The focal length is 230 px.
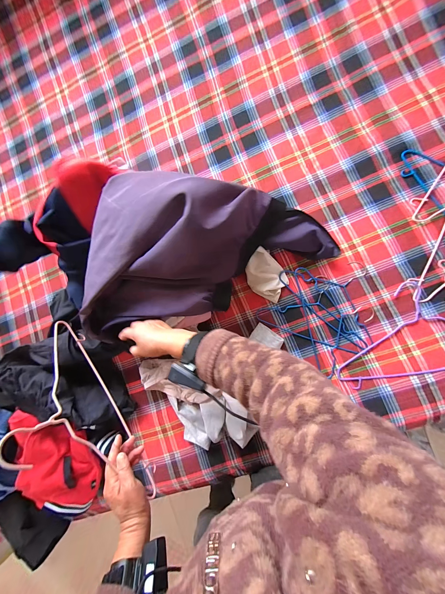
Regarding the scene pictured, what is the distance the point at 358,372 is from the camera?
56.8 centimetres

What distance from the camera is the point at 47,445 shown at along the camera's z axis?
58.3 cm

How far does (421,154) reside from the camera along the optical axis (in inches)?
22.39

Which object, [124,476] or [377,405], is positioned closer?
[124,476]

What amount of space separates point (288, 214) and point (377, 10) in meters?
0.606

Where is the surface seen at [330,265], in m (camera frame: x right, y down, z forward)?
(0.284, -0.084, 0.600)

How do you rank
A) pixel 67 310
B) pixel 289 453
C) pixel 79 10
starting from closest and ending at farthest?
pixel 289 453 → pixel 67 310 → pixel 79 10

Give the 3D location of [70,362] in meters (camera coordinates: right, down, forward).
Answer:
(-0.397, 0.172, 0.594)

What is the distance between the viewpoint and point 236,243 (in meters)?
0.528

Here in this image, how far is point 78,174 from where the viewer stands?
0.486 m

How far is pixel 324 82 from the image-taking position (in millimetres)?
615

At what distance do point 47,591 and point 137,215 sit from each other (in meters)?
2.111

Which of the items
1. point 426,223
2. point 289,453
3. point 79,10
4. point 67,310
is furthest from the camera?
point 79,10

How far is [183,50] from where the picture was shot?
682 mm

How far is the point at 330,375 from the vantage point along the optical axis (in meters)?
0.580

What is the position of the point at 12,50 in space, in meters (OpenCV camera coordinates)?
(-0.715, -0.840, 0.776)

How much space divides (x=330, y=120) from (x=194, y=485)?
1.045 metres

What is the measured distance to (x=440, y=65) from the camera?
0.569 metres

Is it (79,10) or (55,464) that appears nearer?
(55,464)

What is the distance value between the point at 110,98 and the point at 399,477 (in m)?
1.051

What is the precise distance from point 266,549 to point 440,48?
41.57 inches

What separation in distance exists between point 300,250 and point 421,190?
318 millimetres
